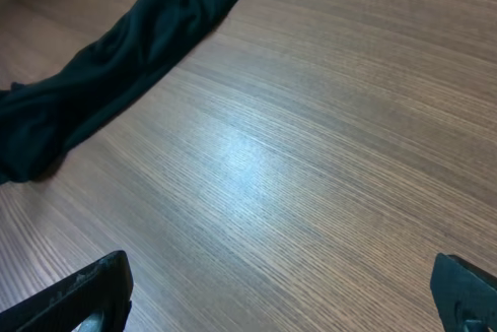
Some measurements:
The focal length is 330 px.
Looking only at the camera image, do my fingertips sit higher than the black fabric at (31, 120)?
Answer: No
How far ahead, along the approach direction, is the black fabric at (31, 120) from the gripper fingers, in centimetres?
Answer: 30.7 centimetres
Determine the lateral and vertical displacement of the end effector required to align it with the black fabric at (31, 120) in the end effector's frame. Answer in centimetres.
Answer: Left: 32.0 centimetres, down: 6.5 centimetres
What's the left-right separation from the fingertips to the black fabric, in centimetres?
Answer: Left: 32.0 centimetres
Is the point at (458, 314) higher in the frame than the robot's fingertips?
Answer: No
